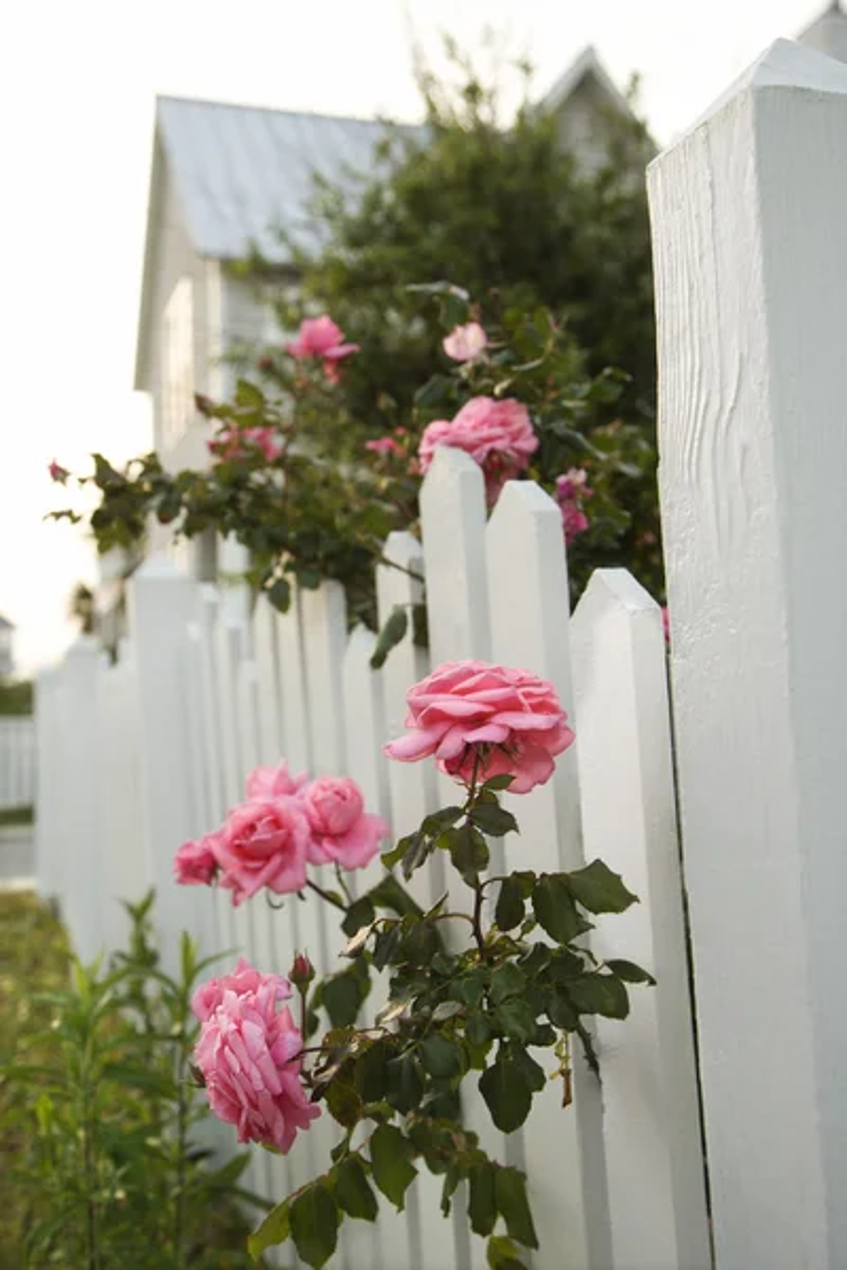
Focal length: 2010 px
Measured across, the climbing rose vine at <428, 962> comes to thirty-two centimetres.
